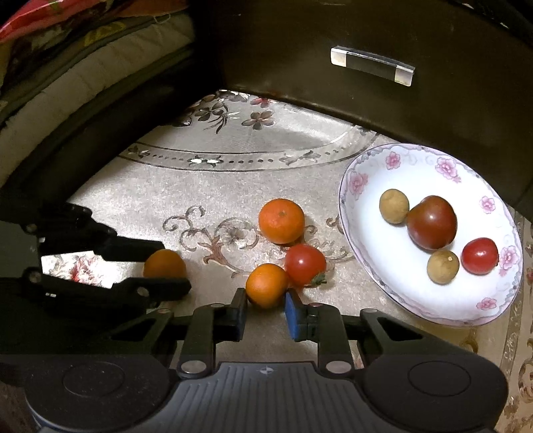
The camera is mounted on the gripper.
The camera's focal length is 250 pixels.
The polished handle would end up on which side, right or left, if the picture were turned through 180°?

left

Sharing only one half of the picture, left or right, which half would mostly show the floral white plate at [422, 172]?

right

